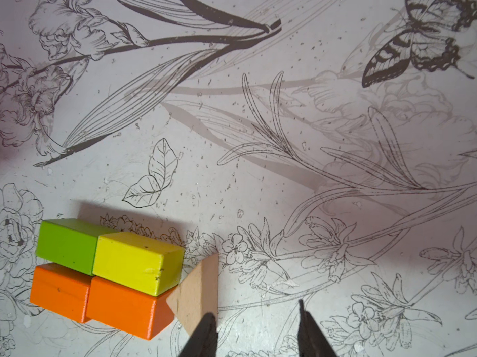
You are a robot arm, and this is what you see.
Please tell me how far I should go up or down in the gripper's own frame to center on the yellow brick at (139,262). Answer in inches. down: 1.1
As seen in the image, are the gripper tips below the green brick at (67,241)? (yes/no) yes
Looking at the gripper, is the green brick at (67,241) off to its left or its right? left
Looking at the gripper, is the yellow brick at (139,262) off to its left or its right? left
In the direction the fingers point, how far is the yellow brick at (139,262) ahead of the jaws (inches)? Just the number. 2.6
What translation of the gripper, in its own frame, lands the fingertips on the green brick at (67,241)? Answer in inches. left: 6.0, down: 1.0 and forward: 3.4
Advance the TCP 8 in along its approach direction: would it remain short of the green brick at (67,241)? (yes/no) no
